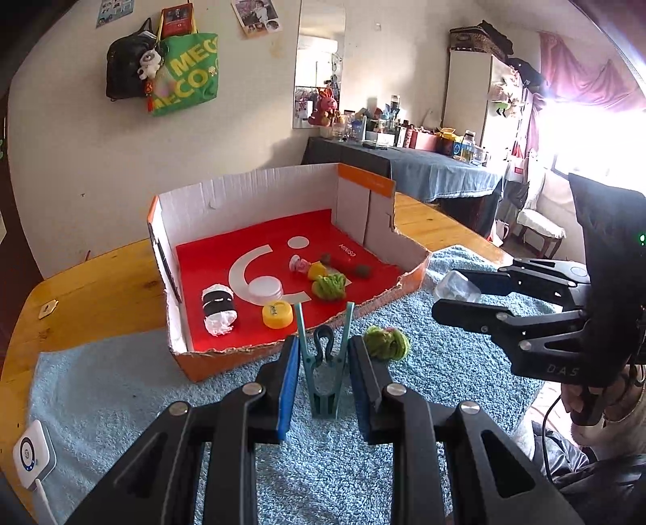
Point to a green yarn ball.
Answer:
(386,343)

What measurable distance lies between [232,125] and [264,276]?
114.5cm

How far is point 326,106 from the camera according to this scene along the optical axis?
1151 mm

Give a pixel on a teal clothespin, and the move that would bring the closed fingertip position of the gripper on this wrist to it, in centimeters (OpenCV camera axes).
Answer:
(323,364), offset (0.0, 0.6, -1.3)

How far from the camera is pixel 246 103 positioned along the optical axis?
979 mm

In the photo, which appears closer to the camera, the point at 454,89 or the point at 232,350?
the point at 232,350

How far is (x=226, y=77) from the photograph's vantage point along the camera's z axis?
834 millimetres

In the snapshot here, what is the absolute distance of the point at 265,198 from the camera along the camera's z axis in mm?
345

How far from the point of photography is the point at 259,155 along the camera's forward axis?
3.934 feet

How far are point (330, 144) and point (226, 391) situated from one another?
120.6 centimetres

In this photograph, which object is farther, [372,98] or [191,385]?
[372,98]

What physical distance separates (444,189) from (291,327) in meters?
1.150

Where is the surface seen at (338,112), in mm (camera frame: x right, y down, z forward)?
(78, -952, 1175)

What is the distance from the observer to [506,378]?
0.639ft

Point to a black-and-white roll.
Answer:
(218, 307)

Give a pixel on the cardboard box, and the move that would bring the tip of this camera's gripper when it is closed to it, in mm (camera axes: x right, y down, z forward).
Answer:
(226, 360), offset (-77, 28, 47)

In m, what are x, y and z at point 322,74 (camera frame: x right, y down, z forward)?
(-0.012, -1.183, 1.057)

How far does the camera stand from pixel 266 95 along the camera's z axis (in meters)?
1.002

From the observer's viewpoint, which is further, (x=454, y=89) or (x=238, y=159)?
(x=454, y=89)

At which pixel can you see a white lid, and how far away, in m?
[265,289], 0.269 m

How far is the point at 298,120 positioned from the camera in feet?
3.891

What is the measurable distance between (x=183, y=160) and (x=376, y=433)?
134.8cm

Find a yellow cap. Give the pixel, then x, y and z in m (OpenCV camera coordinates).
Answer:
(277, 313), at (-0.045, 0.032, 0.234)
